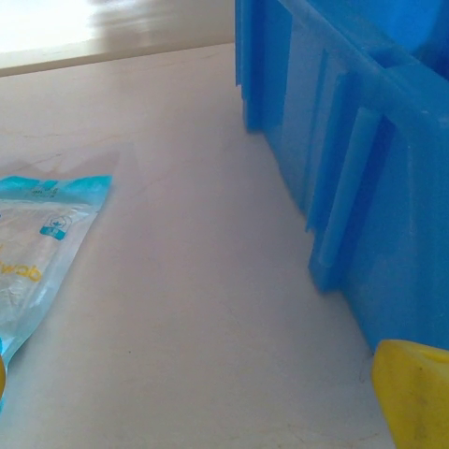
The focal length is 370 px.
TCP to the translucent blue plastic three-compartment tray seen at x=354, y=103 along tool axis (mm) ... 53
fingers-to-translucent blue plastic three-compartment tray vertical offset, tool frame (mm; count down as positive) ... -56
left/right shift for the translucent blue plastic three-compartment tray (mm; use signs: + is right) ... 54
